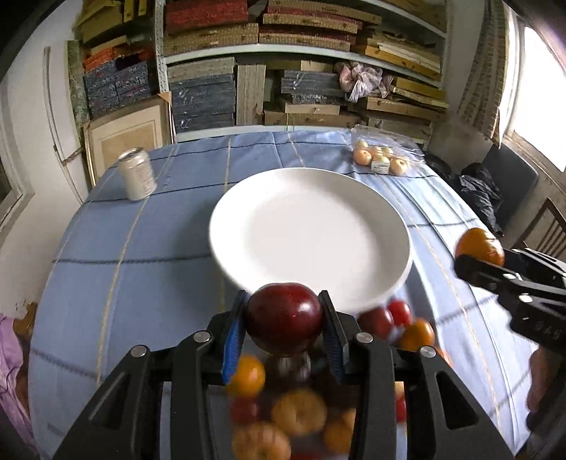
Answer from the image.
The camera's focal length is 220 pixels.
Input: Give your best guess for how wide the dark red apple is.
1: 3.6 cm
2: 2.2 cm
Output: 1: 3.6 cm
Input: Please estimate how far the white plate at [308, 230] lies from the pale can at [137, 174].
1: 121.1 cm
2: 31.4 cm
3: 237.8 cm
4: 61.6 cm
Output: 2: 31.4 cm
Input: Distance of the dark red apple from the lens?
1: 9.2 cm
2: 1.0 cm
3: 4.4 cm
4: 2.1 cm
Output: 1: 9.2 cm
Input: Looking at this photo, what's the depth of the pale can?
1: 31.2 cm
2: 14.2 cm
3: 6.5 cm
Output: 1: 31.2 cm
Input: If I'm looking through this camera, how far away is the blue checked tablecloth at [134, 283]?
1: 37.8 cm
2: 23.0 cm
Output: 2: 23.0 cm
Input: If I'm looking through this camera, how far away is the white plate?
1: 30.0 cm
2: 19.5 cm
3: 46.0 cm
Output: 1: 30.0 cm
